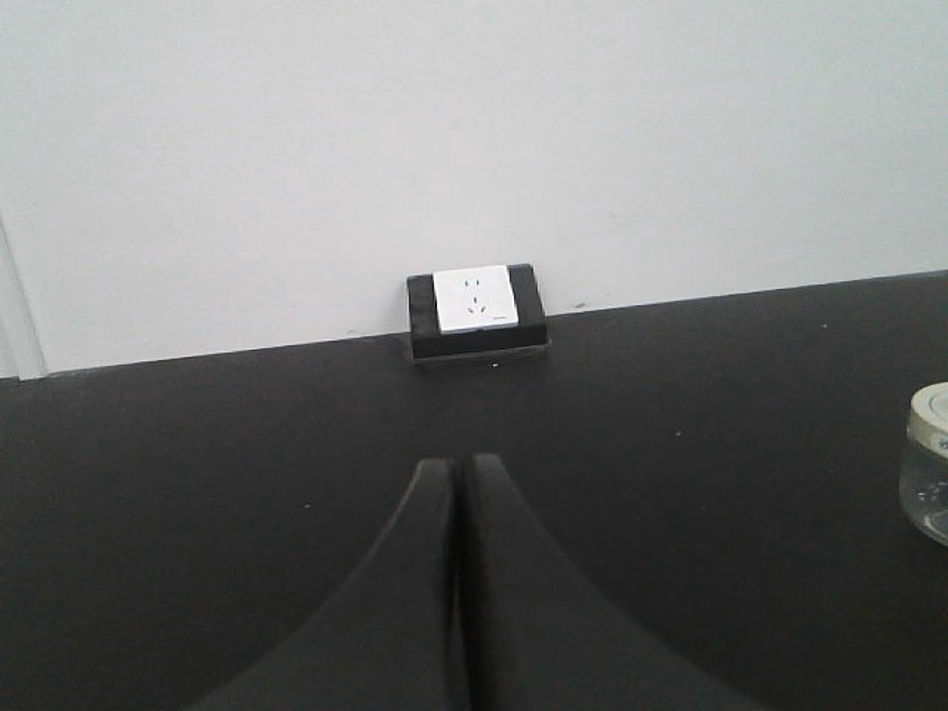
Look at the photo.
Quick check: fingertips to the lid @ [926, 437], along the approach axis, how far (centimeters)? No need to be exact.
About 25 cm.

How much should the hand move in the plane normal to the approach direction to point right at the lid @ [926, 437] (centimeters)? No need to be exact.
26 cm right, 14 cm down.

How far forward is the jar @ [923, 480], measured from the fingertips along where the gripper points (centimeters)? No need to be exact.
About 25 cm.

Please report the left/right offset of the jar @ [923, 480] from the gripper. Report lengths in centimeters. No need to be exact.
27 cm right.

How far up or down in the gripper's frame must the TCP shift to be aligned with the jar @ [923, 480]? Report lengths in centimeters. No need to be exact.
17 cm down.

